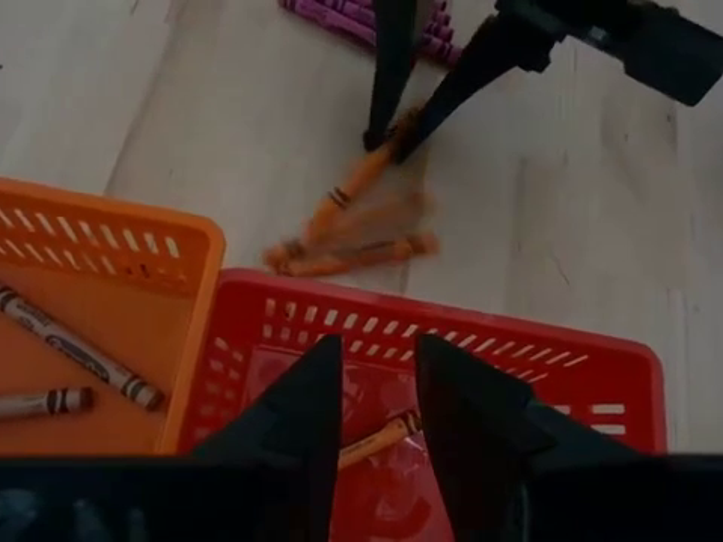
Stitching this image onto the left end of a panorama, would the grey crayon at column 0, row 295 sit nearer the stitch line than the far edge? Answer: No
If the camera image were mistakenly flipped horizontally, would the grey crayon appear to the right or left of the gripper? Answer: Right
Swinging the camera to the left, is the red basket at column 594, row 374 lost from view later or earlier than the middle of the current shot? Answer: Earlier
